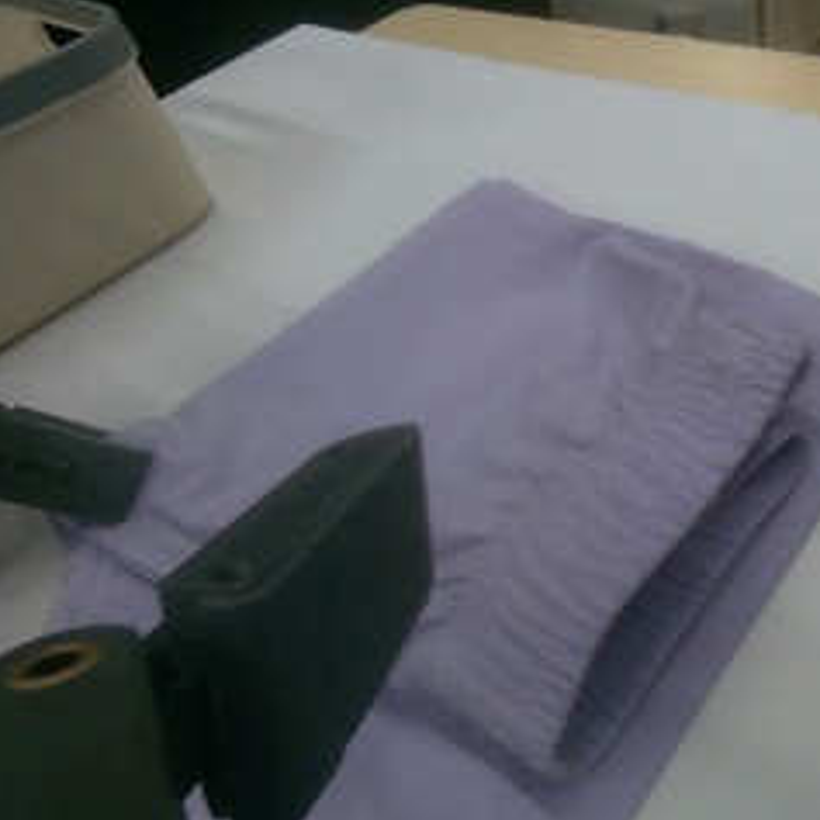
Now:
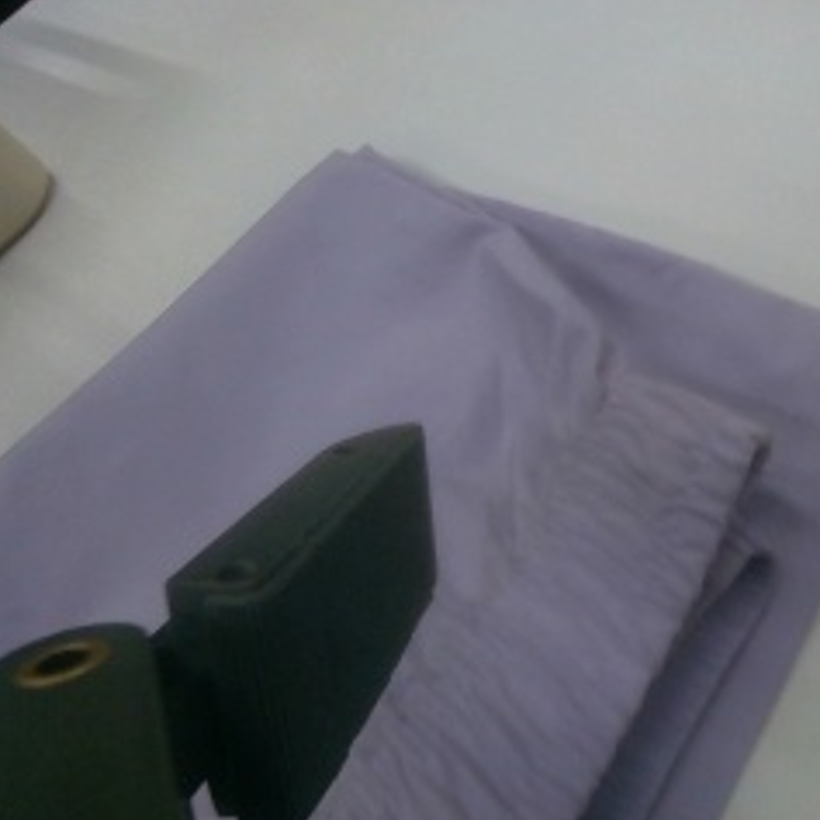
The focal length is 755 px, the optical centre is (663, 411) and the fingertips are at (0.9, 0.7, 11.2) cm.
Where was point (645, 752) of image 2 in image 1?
[706, 559]
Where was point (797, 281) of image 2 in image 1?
out of view
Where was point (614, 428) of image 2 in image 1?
[701, 343]
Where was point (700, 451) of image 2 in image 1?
[765, 353]
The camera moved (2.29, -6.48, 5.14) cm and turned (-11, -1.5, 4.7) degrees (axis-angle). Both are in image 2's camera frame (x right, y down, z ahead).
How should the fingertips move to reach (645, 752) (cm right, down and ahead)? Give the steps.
Match in image 1: (706, 559)
Lens distortion: small
Corrected for the turn = (706, 559) rotated by (11, 1.5, -4.7) degrees = (731, 408)
Parallax in y = 408 - 752 = -344 px
Pixels from centre = 408 - 411 = -3 px
Depth = (focal length * move down - pixels from centre * move ahead) / parallax = (755 * (-6.48) - (-3) * 5.14) / (-344) = (-4892.4 - (-15.42)) / (-344) = -4876.98 / (-344) = 14.2 cm
Right of the camera = (x - centre x) * depth / focal length = (645 - 663) * 14.2 / 755 = -0.3 cm
Down from the camera = (y - centre y) * depth / focal length = (752 - 411) * 14.2 / 755 = 6.4 cm
Offset = (right, down, depth) - fingertips = (-0.3, 6.4, 14.2) - (0.9, 0.7, 11.2) = (-1.2, 5.7, 3.0) cm
Between the fingers? no
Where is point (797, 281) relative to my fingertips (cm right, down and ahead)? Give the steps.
Match in image 1: out of view, so can't triangulate
Depth: about 20.4 cm
Right of the camera = (x - centre x) * depth / focal length = (797 - 663) * 20.4 / 755 = 3.6 cm
Down from the camera = (y - centre y) * depth / focal length = (281 - 411) * 20.4 / 755 = -3.5 cm
Offset = (right, down, depth) - fingertips = (3.6, -3.5, 20.4) - (0.9, 0.7, 11.2) = (2.7, -4.2, 9.2) cm
Between the fingers? no
